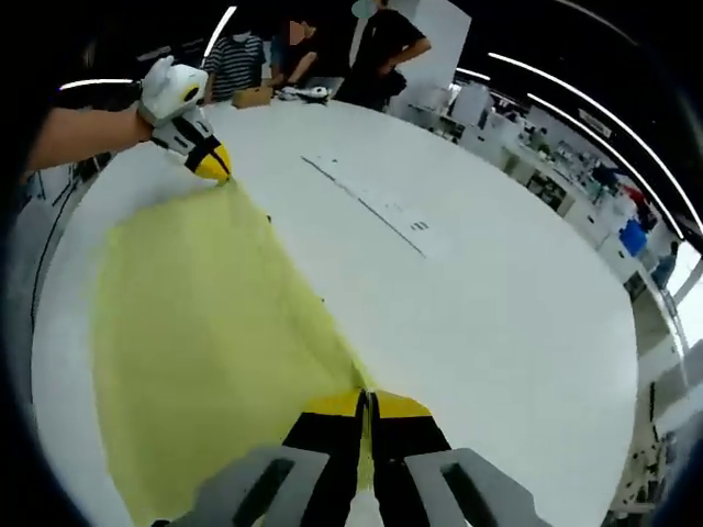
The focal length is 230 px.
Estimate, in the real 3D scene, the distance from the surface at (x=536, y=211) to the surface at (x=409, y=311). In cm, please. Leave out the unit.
50.3
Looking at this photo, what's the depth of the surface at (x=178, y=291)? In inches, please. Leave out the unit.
5.8
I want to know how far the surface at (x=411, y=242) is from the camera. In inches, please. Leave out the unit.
9.5
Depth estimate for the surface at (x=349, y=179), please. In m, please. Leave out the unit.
0.315
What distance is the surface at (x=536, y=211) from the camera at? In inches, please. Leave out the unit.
17.0
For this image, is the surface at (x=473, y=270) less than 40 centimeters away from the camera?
Yes.
